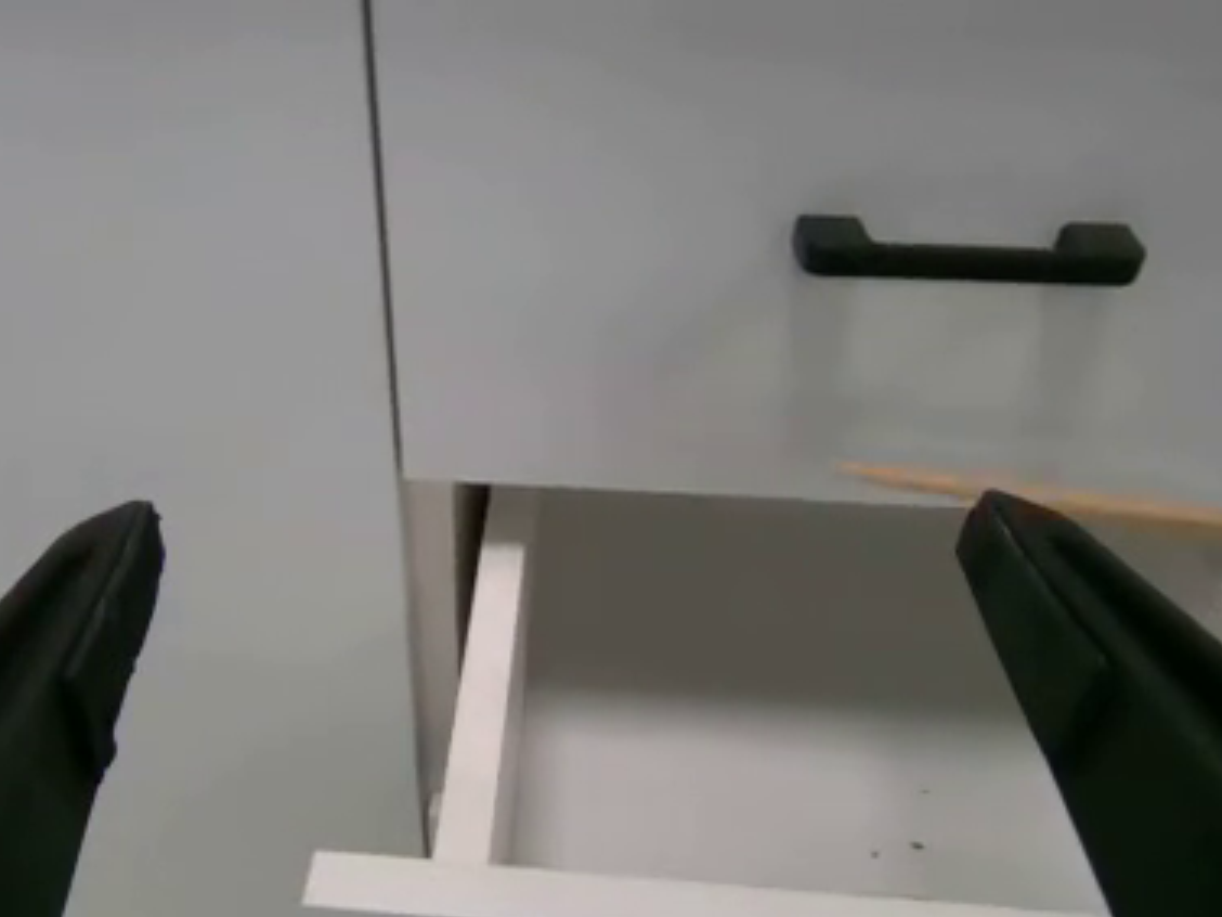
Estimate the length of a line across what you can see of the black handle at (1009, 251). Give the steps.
True size ≈ 10.1 cm
Opposite edges: (794, 246), (1141, 255)
Size in the image = sqrt((1141 - 794)^2 + (255 - 246)^2) = 347 px
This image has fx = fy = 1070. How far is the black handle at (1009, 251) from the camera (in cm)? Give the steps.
Distance from the camera = focal length * true size / size in the image = 1070 * 10.1 / 347 = 31.1 cm
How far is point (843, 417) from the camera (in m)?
0.374
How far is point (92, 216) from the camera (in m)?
0.345
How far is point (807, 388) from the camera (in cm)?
36.8
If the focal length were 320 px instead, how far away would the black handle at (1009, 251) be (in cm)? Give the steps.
Distance from the camera = focal length * true size / size in the image = 320 * 10.1 / 347 = 9.3 cm
